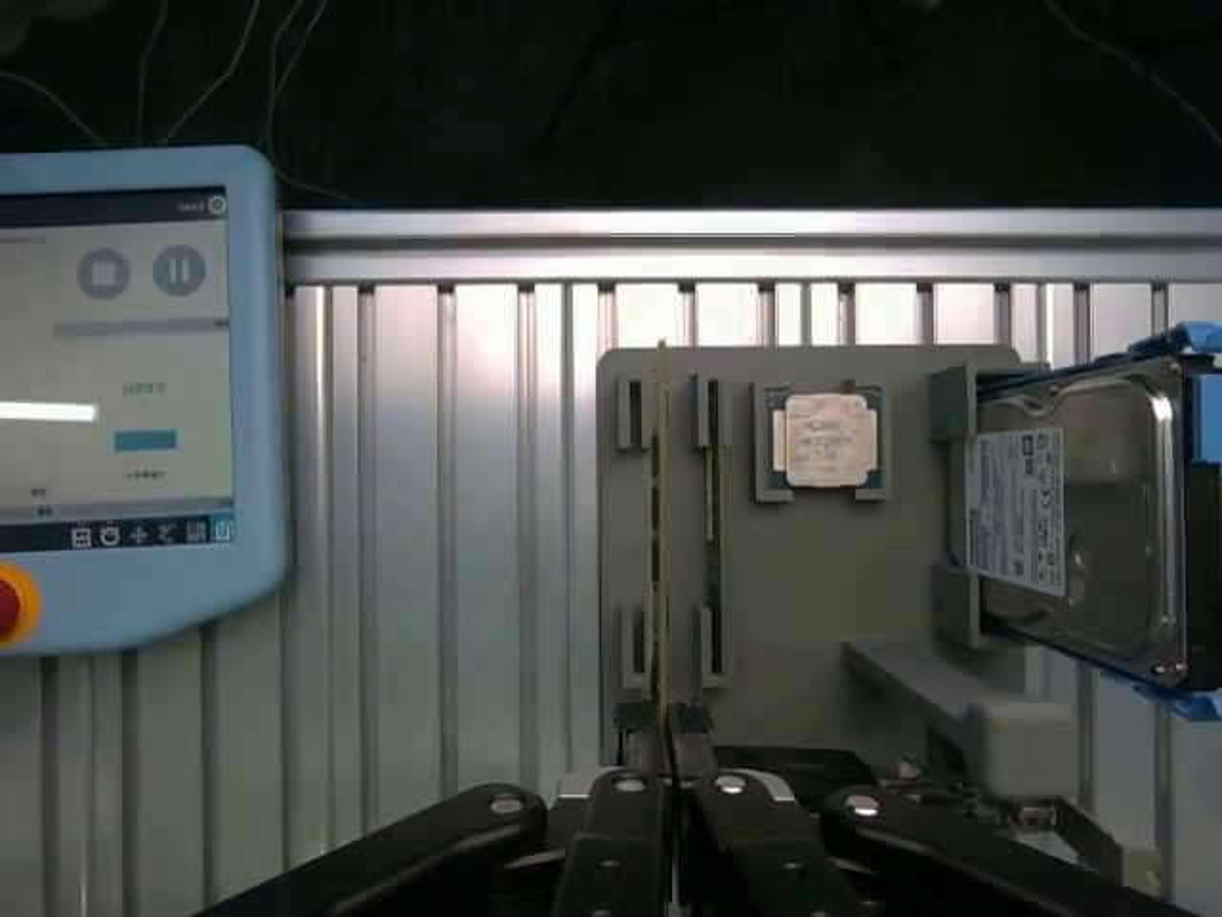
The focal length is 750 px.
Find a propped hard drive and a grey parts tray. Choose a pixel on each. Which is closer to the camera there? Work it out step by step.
Propped hard drive: pixel (1093, 549), depth ~ 25.3 cm
Grey parts tray: pixel (821, 568), depth ~ 36.5 cm
Comparison: 25.3 < 36.5
Closer: propped hard drive
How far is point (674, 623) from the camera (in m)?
0.363
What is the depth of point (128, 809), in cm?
37.0
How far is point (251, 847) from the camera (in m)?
0.369
